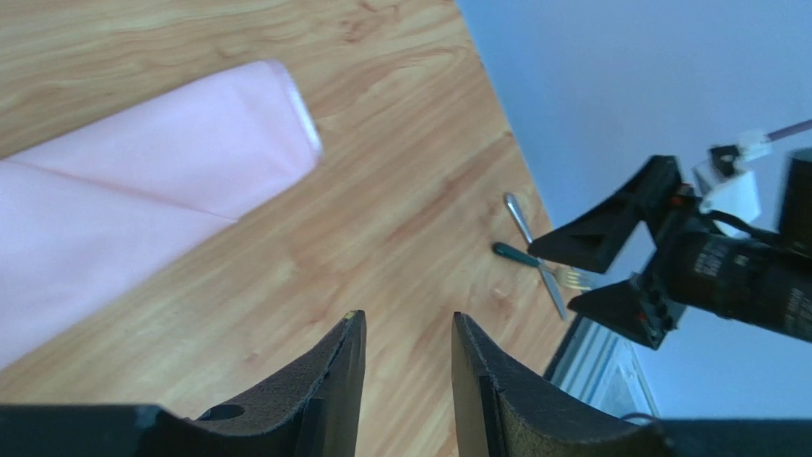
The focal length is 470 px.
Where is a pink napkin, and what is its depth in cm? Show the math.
Pixel: (71, 215)
Edges: (56, 139), (142, 281)
Size in the image = sqrt((142 - 56)^2 + (281 - 139)^2) = 166 px
Actual size ≈ 8.4 cm
Distance from the camera = focal length * actual size / size in the image = 470 * 8.4 / 166 = 23.8 cm
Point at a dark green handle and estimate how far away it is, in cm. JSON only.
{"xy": [505, 250], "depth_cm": 52.2}
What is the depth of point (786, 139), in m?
0.47
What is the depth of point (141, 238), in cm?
25.7
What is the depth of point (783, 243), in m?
0.29
